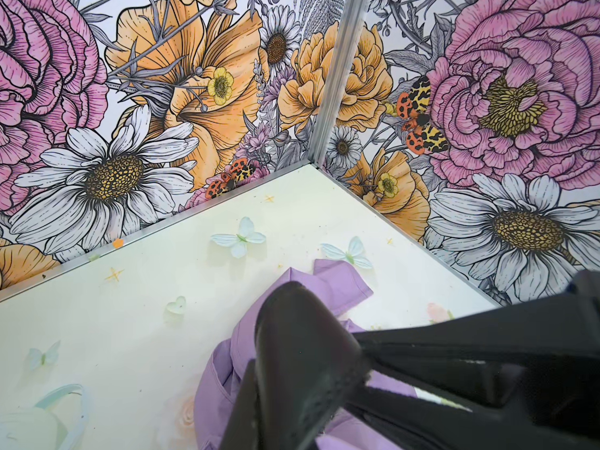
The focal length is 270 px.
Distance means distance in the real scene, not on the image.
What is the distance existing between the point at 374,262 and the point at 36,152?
0.637 metres

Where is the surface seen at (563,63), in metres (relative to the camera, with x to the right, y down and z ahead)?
(0.409, -0.237, 0.470)

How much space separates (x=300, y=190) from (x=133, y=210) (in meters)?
0.410

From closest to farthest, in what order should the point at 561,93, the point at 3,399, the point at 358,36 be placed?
the point at 3,399 < the point at 561,93 < the point at 358,36

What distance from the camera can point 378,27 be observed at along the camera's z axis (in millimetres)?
631

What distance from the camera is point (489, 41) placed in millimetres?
517

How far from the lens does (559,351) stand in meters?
0.091

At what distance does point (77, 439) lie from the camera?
1.057ft

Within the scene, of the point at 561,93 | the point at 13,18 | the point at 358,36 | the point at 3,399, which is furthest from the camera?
the point at 358,36

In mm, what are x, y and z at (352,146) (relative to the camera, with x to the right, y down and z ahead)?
(147, -213, 802)

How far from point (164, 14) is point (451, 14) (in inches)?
20.19

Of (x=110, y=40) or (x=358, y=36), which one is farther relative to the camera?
(x=358, y=36)

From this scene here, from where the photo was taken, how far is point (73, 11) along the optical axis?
0.303 meters

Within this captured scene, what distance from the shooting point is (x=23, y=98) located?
0.310 meters

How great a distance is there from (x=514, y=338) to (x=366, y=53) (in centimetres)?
71.7

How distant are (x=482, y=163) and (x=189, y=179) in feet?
2.040

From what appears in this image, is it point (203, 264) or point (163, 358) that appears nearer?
point (163, 358)

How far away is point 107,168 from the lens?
1.442 feet

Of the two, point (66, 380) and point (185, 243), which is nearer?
point (66, 380)

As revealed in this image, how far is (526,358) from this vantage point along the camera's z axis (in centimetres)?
9.7

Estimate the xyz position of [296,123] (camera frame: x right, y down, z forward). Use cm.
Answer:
(-1.5, -26.4, 75.1)

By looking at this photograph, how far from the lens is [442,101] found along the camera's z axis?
60.5 cm

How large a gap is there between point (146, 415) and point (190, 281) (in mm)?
204
